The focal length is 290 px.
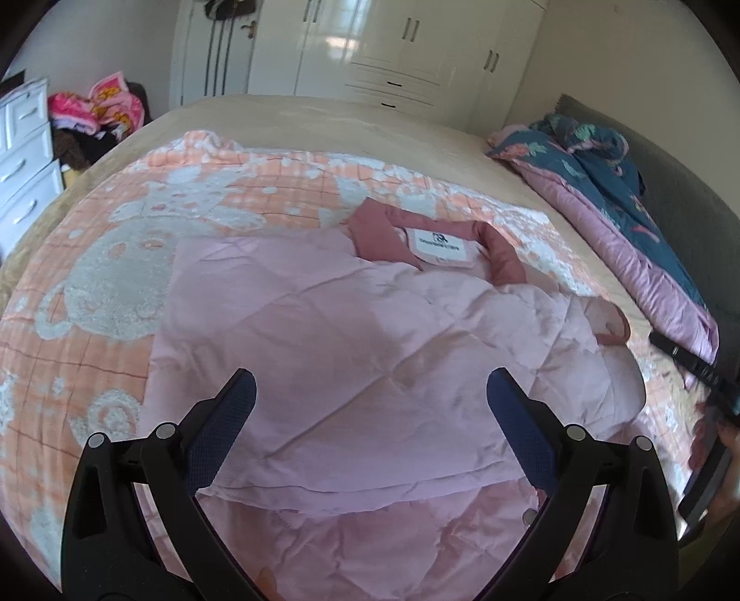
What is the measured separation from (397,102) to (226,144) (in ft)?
7.126

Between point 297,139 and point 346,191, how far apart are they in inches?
12.15

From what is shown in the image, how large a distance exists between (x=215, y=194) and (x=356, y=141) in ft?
1.546

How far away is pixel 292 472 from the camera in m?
0.112

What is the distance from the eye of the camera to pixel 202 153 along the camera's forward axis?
39.7cm

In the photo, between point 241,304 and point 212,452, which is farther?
point 241,304

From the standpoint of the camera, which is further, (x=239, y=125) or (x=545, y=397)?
(x=239, y=125)

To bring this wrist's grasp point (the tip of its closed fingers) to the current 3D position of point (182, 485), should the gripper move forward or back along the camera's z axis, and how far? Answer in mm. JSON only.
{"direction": "back", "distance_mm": 88}

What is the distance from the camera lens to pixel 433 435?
0.134 metres

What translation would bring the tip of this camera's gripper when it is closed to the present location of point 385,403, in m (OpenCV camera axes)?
(0.008, 0.022, 0.011)

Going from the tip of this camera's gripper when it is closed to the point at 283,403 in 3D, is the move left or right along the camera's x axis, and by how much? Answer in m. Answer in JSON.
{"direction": "left", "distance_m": 0.043}

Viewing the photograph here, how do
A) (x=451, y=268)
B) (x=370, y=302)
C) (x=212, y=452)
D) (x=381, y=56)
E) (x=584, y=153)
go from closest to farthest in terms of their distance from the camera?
(x=212, y=452), (x=370, y=302), (x=451, y=268), (x=584, y=153), (x=381, y=56)

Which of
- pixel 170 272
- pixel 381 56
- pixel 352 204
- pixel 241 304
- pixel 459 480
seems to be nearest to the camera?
pixel 459 480

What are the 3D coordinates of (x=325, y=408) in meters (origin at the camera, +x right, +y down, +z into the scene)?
(-0.023, 0.057, 0.135)

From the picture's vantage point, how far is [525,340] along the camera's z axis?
18.9 centimetres

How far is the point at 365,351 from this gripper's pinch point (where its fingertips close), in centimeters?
3.0

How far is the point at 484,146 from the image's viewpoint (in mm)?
1290

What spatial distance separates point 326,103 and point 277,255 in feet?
4.081

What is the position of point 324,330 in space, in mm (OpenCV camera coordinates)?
(-26, 21, 163)

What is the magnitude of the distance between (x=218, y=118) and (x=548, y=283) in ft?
3.157

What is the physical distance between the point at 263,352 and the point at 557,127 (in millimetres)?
1497

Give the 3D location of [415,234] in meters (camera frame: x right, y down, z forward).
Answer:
(0.057, -0.074, 0.346)

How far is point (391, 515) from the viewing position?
132 millimetres

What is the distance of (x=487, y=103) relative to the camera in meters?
2.076

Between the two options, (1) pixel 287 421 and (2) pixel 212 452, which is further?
(1) pixel 287 421

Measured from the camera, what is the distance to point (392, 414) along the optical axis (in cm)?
13.8

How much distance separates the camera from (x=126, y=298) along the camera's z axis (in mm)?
203
